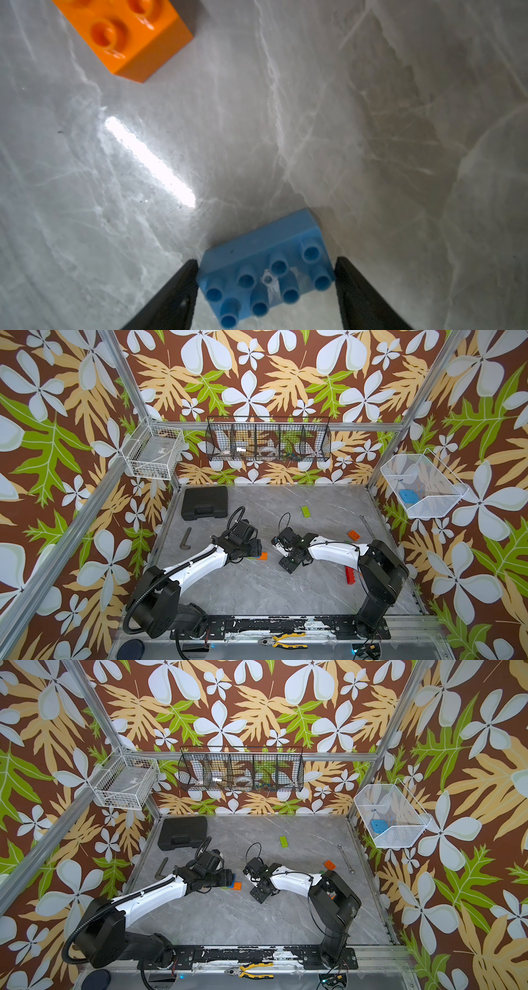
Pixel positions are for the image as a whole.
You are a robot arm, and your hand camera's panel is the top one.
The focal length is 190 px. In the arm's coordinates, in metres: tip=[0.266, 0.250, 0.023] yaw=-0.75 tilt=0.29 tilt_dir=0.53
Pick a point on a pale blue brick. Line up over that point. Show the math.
Pale blue brick: pixel (266, 274)
Spot straight below the gripper: (263, 270)
Offset right in the picture ≈ 0.001 m
Offset up in the picture ≈ 0.002 m
Picture right, in the arm's axes = (cos(yaw), sin(yaw)) = (cos(-0.75), sin(-0.75)) = (0.732, -0.682)
Picture up, in the arm's axes = (-sin(yaw), cos(yaw)) = (0.682, 0.732)
Move = offset right · picture right + offset up · picture up = 0.001 · (0.732, -0.682) + 0.002 · (0.682, 0.732) = (0.002, 0.001) m
Target = tip + move = (0.266, 0.250) + (0.002, 0.001) = (0.268, 0.251) m
Distance to move = √(0.002² + 0.001²) = 0.002 m
Lined up already (within 0.02 m)? 0.002 < 0.02, so yes
